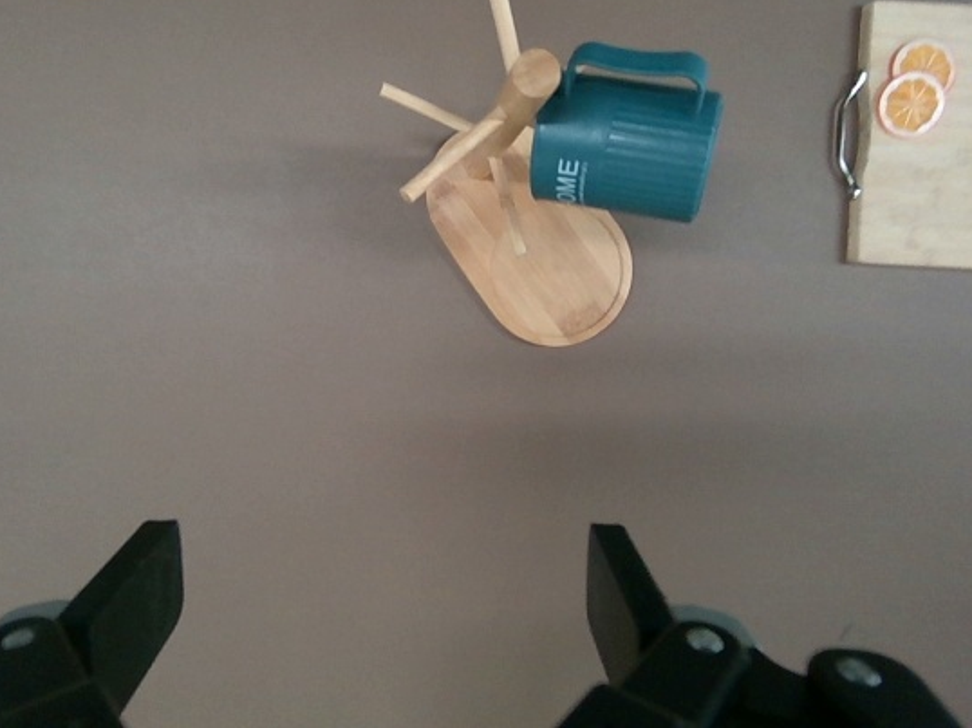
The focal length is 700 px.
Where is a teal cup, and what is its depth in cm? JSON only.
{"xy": [626, 140], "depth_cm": 38.5}
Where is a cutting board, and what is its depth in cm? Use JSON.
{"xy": [925, 212], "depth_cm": 63.5}
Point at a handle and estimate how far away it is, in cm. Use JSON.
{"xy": [653, 64], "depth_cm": 37.2}
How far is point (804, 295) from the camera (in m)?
0.65
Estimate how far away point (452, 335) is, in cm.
63.6
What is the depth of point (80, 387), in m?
0.62
